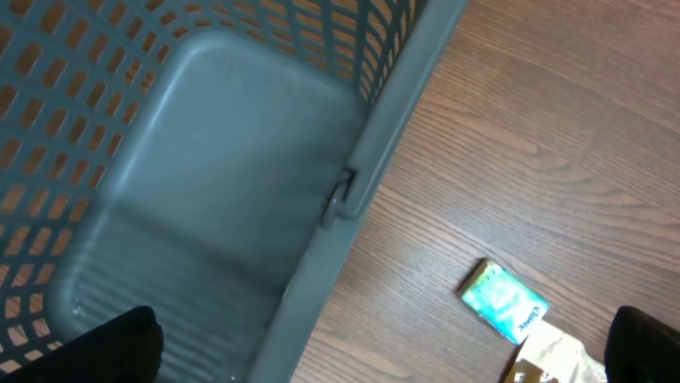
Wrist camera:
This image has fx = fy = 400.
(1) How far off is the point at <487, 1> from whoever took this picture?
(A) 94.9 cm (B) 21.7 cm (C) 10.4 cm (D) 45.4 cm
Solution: D
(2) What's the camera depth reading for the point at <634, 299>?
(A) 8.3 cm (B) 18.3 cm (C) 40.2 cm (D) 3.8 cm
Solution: C
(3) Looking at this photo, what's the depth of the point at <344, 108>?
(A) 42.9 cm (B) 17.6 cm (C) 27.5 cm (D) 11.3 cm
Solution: A
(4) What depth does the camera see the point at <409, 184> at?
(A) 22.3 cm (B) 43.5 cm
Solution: B
